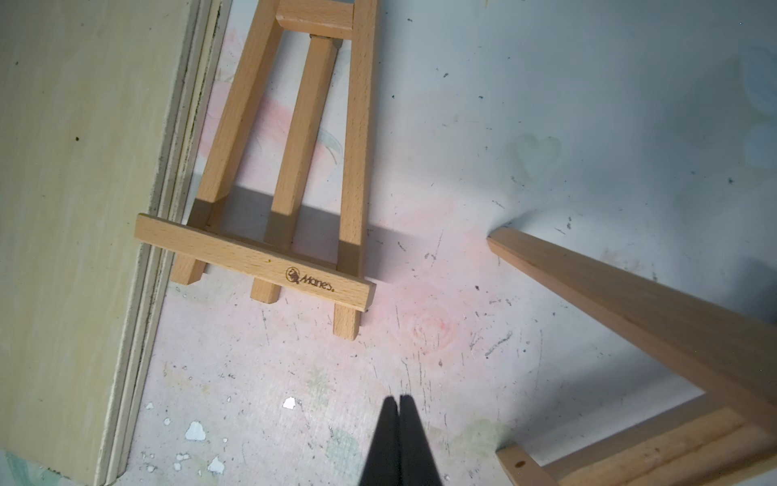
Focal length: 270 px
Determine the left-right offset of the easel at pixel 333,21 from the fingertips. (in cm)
4.9 centimeters to the left.
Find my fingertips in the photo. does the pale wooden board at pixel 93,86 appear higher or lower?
Higher.
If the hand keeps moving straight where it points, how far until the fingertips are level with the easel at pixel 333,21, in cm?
About 21.3 centimeters.
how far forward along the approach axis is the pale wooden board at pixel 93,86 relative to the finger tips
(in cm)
About 24.7 centimeters.
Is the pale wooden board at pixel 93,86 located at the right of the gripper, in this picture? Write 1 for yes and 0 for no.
0
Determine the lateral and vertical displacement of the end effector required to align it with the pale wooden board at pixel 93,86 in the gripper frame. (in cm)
30.1 centimeters to the left and 10.3 centimeters up.
